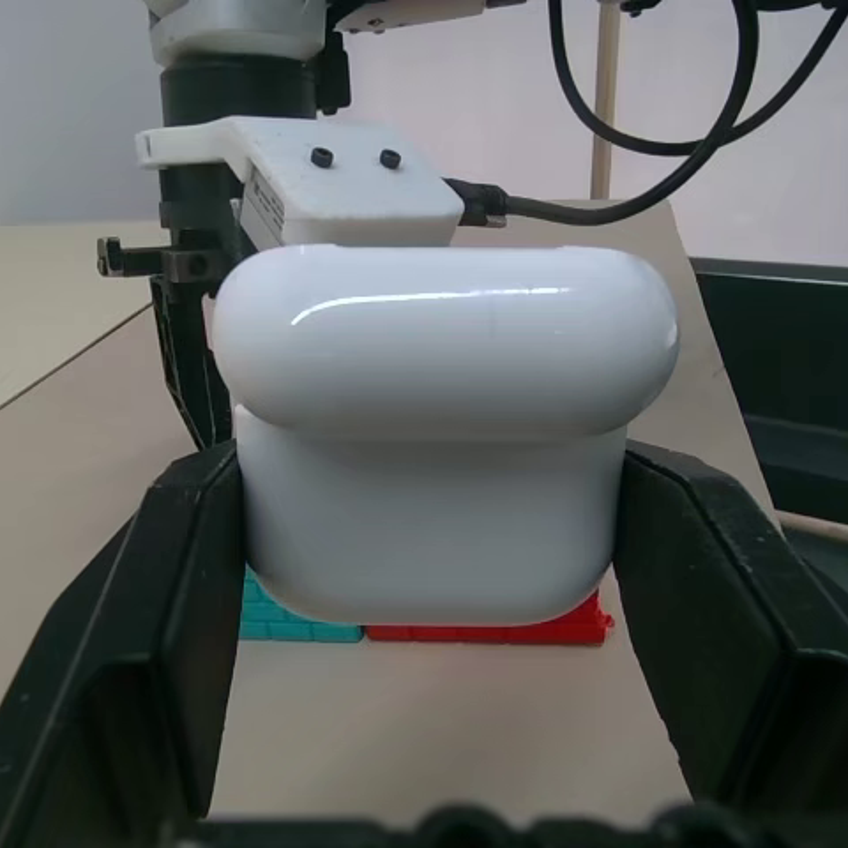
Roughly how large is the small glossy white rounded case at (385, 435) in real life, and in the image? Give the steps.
Physical size ≈ 4.8 cm
Edge pixels: (236, 434), (623, 437)
Size in the image = √((623 − 236)² + (437 − 434)²) = 387 px
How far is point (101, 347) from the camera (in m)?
0.456
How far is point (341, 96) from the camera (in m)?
0.224
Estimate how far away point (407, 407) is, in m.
0.073
